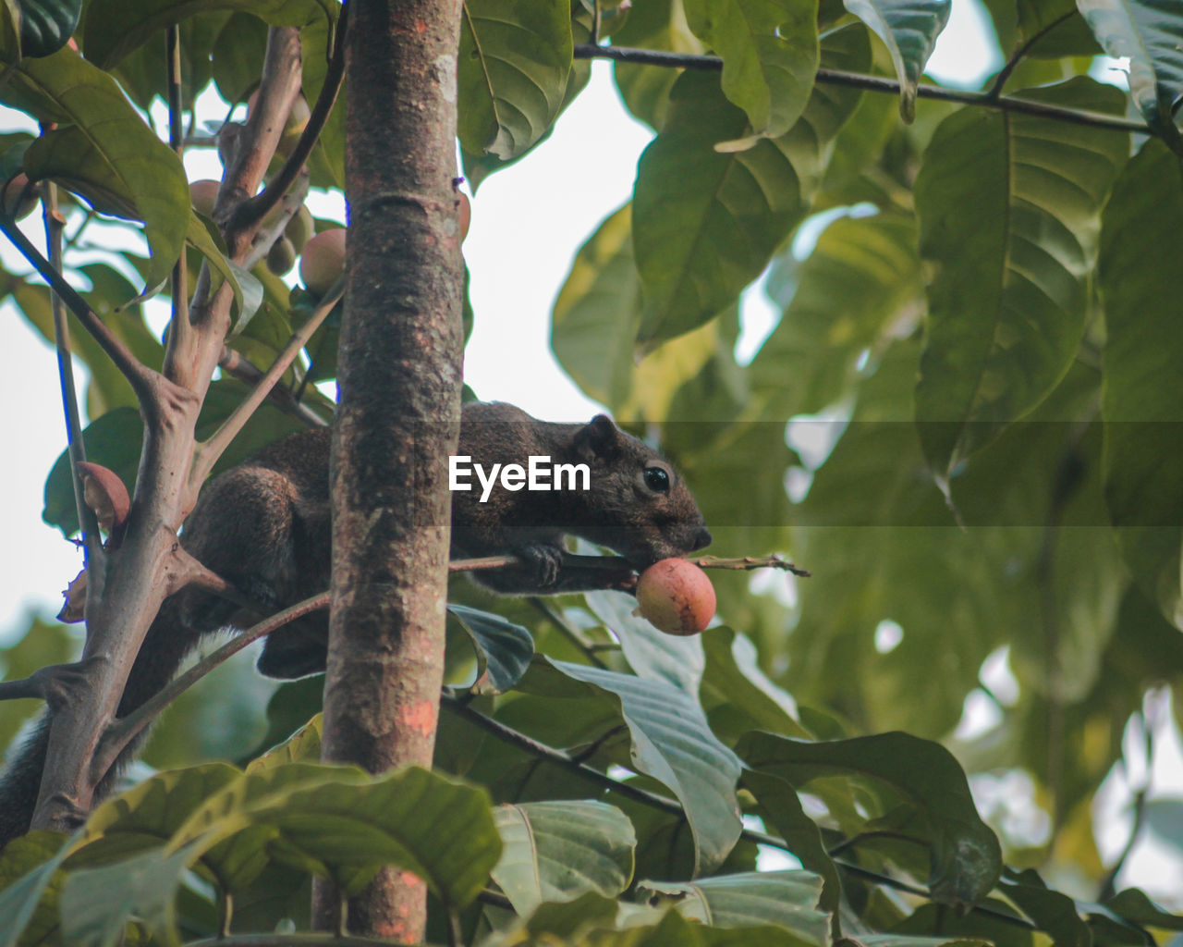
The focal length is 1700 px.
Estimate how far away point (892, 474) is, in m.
0.959
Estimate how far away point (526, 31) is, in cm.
55.1
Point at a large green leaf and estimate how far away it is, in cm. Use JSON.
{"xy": [1008, 263], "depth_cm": 66.2}
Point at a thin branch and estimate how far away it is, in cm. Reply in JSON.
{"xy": [667, 802], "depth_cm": 57.7}
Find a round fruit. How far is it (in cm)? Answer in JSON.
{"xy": [676, 596], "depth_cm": 52.9}
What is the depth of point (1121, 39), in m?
0.525
